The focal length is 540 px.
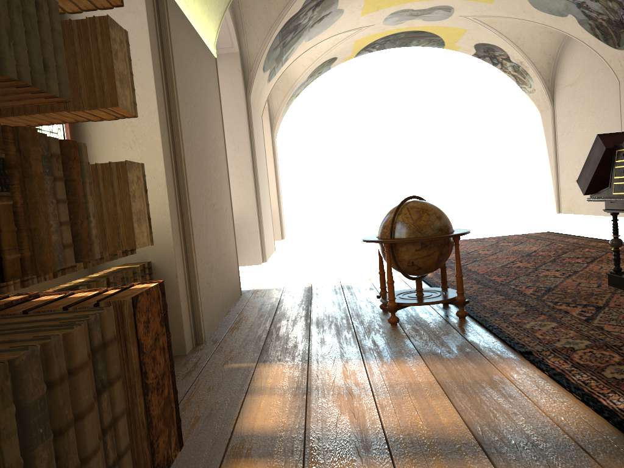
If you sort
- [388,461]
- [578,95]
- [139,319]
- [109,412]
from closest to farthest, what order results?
[109,412]
[139,319]
[388,461]
[578,95]

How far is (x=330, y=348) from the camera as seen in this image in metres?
5.44

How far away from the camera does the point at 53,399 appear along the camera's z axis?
1.11 metres

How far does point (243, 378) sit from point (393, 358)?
138cm

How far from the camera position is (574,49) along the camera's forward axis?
19.3m

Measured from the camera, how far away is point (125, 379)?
5.12ft

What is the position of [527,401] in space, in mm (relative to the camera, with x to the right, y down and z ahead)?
(1471, 1072, 3688)

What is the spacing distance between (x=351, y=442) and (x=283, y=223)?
19.0m

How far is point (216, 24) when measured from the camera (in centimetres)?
872

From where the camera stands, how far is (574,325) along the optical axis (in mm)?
5361

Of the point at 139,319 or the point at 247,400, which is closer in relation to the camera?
the point at 139,319

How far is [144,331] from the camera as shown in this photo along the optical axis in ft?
5.26

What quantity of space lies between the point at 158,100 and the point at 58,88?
4.44 metres

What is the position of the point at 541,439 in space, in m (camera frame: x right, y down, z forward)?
(1.33, 1.13, 3.14)

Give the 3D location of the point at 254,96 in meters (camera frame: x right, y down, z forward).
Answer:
(-1.53, -3.95, 14.40)

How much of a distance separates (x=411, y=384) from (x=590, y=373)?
132 cm

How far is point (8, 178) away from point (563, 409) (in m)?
3.53

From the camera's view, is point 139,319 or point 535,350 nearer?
point 139,319

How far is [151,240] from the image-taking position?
5.76 feet

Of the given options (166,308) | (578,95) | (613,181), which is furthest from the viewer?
(578,95)

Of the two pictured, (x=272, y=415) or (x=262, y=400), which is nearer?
(x=272, y=415)

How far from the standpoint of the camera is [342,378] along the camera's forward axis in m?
4.53

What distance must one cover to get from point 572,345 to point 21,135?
4.74m
